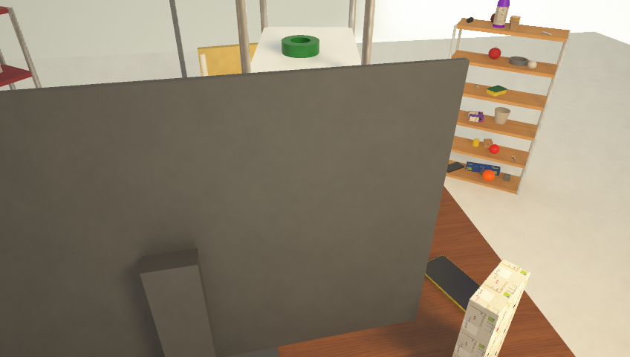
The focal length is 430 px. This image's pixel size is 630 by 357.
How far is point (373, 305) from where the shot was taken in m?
0.572

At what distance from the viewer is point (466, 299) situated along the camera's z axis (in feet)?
2.439

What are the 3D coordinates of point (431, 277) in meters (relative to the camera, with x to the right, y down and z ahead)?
(0.212, 0.180, 0.786)

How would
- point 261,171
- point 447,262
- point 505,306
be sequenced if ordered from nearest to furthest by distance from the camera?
point 261,171, point 505,306, point 447,262

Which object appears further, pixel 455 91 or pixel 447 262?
pixel 447 262

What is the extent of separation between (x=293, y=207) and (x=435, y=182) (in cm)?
16.1

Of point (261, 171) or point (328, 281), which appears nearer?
point (261, 171)

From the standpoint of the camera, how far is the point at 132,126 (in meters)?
0.366

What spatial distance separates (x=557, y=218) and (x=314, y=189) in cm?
239.2

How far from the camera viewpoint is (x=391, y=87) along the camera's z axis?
1.319ft

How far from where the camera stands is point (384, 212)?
48.6 cm

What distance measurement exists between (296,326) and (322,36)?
0.502 meters

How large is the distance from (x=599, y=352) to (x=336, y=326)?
1641mm

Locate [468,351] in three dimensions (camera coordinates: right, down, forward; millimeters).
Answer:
(201, 227, 565)

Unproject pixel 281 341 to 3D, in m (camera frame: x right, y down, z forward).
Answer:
(-0.045, 0.214, 0.569)

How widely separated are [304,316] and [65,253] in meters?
0.285

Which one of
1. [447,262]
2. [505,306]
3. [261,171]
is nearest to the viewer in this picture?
[261,171]

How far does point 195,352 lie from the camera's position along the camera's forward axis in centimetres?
50.2

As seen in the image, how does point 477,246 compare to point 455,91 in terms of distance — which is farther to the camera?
point 477,246

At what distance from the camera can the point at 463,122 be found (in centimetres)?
254.7

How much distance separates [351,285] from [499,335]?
22.0cm

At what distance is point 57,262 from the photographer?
0.423m

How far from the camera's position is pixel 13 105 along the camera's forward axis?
13.21 inches
